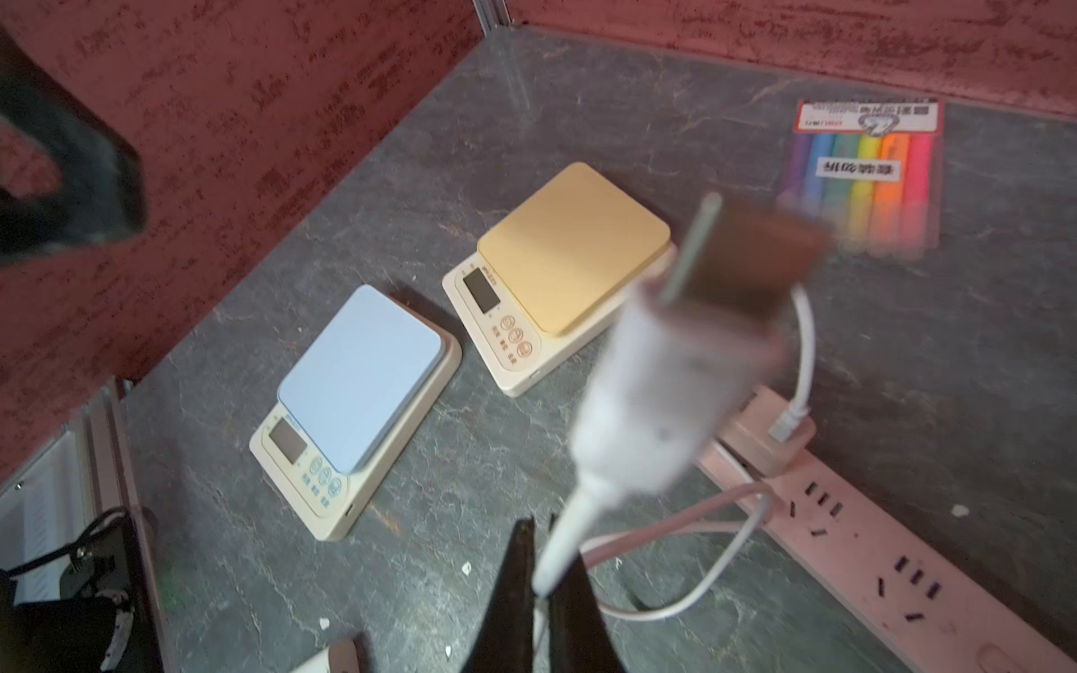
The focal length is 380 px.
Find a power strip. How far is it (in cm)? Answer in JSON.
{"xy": [944, 625], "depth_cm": 16.5}
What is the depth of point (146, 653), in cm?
29.9
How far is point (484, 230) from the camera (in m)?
0.40
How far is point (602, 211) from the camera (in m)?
0.32
